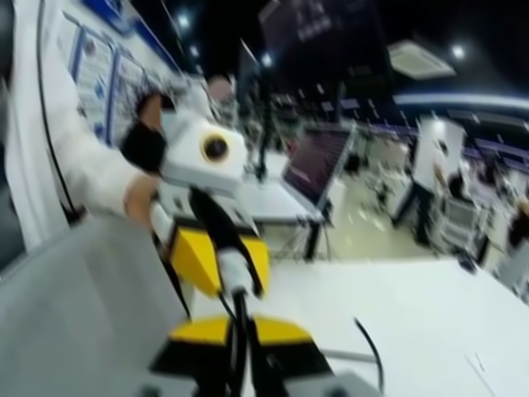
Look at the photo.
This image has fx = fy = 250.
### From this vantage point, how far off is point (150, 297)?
1.0 feet

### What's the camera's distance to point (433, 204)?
9.8 feet

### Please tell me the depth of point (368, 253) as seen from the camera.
8.5 feet

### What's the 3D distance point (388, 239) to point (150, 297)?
11.1 feet

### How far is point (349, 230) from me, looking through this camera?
10.6 feet

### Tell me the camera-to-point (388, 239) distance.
10.1 feet

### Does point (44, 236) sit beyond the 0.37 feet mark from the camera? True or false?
True

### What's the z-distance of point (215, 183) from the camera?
0.8 feet

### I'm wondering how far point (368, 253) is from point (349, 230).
2.2 feet

